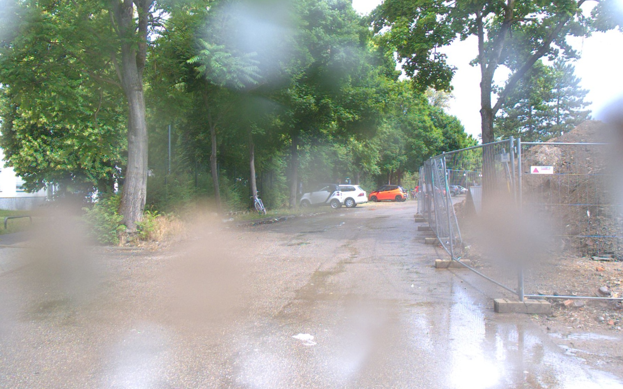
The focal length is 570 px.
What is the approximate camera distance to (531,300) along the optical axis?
6.74m

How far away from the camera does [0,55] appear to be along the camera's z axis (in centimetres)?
1335

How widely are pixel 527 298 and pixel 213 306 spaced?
3825mm

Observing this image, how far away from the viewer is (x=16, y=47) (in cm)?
1290

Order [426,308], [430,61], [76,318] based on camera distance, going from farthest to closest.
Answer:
[430,61], [426,308], [76,318]

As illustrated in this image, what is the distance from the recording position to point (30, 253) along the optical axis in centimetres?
1251

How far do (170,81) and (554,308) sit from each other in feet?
44.3

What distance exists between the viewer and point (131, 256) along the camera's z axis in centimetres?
1206

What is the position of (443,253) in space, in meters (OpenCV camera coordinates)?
(2.83, 1.20, 12.19)

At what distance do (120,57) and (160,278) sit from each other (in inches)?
274

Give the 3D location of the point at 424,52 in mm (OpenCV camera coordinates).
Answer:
(2993, -3572, 14850)

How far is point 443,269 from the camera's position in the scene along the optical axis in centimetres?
1015

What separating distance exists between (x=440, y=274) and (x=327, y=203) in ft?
84.4

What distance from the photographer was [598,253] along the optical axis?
39.4 feet

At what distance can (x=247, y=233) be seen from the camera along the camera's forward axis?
17112 mm

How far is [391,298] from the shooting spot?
7754 millimetres

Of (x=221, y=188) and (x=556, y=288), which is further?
(x=221, y=188)

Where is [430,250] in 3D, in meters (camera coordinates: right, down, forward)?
(2.63, 1.19, 12.51)

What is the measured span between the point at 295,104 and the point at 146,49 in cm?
1003

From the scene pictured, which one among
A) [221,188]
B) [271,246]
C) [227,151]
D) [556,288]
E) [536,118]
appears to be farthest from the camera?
[536,118]

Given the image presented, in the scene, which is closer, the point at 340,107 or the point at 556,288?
the point at 556,288

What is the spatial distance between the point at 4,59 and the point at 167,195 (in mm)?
5563

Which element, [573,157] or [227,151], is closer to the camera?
[573,157]
